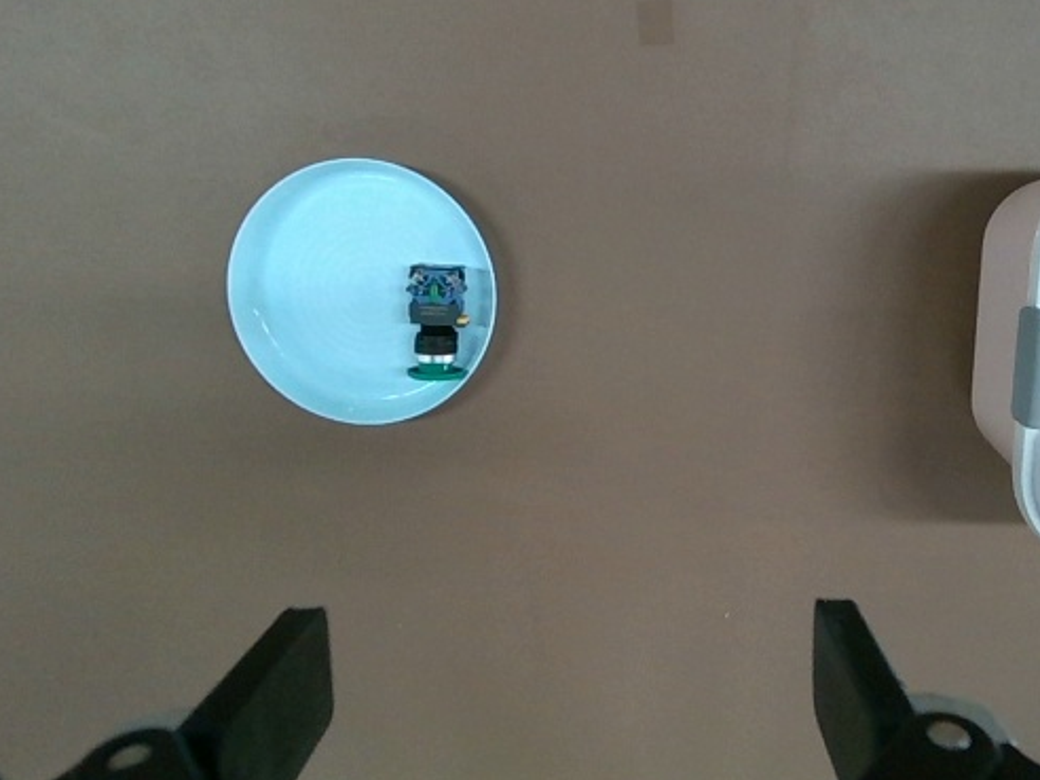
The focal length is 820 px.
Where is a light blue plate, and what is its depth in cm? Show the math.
Position in the image: (328, 246)
Opposite edges: (265, 195), (458, 387)
Span in the image = √((458 - 265)² + (387 - 195)²) = 272 px
Real span ≈ 18.4 cm
Depth = focal length × real span / span in the image = 820 × 18.4 / 272 = 55.5 cm
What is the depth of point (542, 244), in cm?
57.1
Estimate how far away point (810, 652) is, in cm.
62.0
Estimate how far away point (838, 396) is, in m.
0.59
